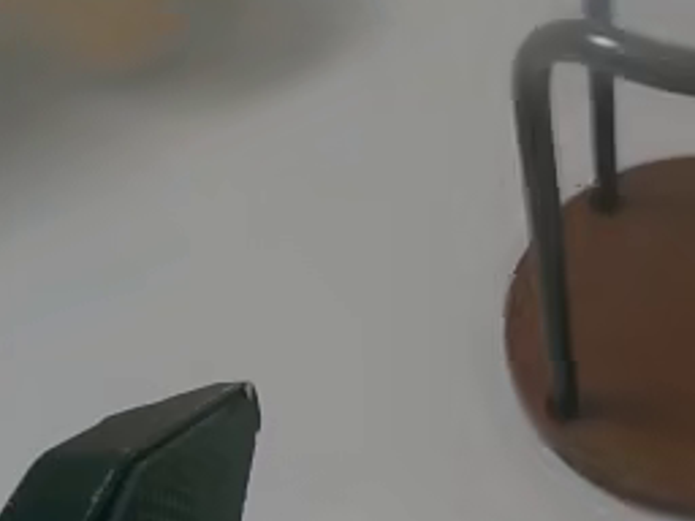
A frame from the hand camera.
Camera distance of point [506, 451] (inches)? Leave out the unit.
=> 9.8
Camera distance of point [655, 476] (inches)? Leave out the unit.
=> 9.1
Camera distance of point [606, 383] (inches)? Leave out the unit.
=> 9.8
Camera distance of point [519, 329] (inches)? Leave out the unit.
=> 10.4
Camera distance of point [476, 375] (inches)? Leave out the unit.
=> 10.4
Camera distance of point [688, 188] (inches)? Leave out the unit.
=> 11.1
